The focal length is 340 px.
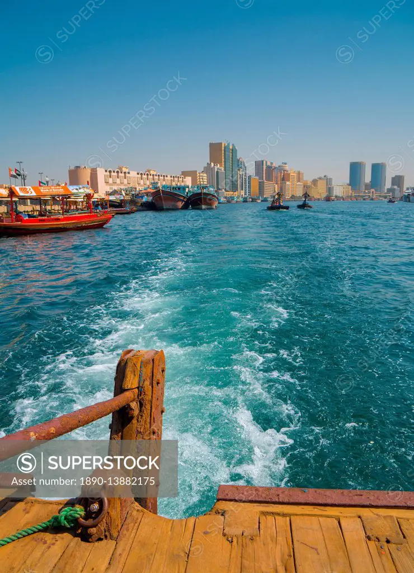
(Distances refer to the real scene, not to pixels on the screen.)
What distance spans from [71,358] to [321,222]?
4209 cm

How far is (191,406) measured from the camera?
17.8 feet

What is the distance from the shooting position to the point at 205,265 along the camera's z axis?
15906mm

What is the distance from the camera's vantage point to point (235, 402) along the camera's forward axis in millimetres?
5523

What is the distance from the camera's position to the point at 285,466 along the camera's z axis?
14.1ft

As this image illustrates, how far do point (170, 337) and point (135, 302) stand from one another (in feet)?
10.7

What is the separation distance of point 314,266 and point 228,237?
1190 centimetres

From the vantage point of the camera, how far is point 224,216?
5691 centimetres

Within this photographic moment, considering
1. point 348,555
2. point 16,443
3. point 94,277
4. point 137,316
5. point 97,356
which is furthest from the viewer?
point 94,277

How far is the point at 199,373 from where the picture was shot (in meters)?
6.38

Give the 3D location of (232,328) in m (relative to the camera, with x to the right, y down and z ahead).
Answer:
(0.62, 1.03, 8.27)

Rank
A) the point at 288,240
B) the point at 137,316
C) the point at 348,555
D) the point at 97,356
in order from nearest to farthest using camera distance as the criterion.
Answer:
the point at 348,555, the point at 97,356, the point at 137,316, the point at 288,240

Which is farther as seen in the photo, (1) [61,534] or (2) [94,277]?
(2) [94,277]

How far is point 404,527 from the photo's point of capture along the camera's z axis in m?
2.32

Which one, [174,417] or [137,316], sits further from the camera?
[137,316]

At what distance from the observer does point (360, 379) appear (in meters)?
6.25

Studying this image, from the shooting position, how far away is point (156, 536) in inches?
91.3

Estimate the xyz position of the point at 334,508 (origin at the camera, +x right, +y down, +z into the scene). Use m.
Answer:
(0.94, 1.64, 2.51)

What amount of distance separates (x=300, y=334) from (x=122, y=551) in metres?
6.45

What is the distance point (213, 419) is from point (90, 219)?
1288 inches

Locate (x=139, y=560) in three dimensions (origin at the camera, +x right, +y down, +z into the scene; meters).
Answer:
(-0.43, 1.72, 2.14)

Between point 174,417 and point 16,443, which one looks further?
point 174,417

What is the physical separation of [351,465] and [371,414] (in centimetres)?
124
